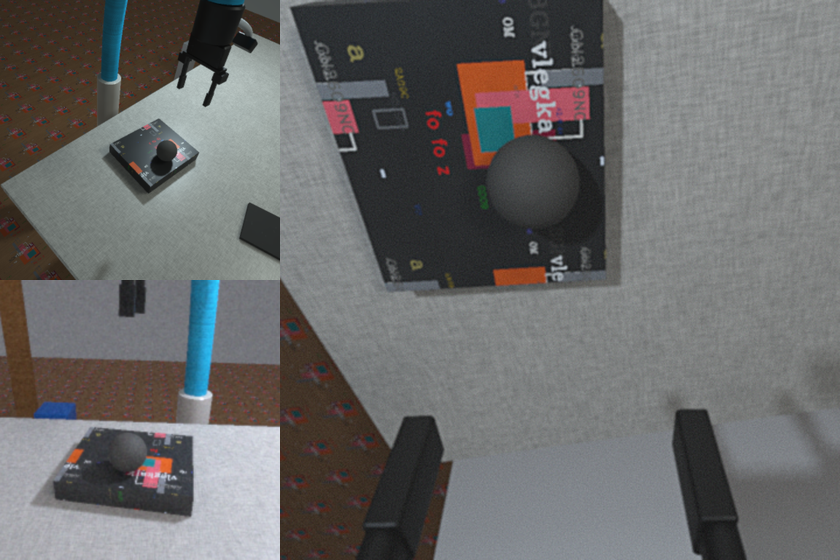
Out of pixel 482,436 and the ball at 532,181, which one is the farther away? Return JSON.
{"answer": "pixel 482,436"}
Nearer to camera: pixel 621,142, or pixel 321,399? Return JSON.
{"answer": "pixel 621,142"}
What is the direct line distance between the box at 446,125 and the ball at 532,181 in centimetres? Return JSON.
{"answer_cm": 7.8}
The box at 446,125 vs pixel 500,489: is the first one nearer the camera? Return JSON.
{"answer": true}
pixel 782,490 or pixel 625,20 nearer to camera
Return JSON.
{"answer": "pixel 625,20"}
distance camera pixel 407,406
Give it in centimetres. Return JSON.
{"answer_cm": 49.9}
